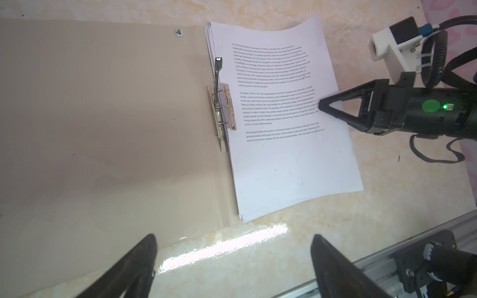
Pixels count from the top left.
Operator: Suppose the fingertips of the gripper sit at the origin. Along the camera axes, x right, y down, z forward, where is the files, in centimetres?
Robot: (9.2, -5.7, 20.6)
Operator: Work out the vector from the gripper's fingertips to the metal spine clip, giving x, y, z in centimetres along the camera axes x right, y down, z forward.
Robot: (-1.7, -10.5, 16.7)
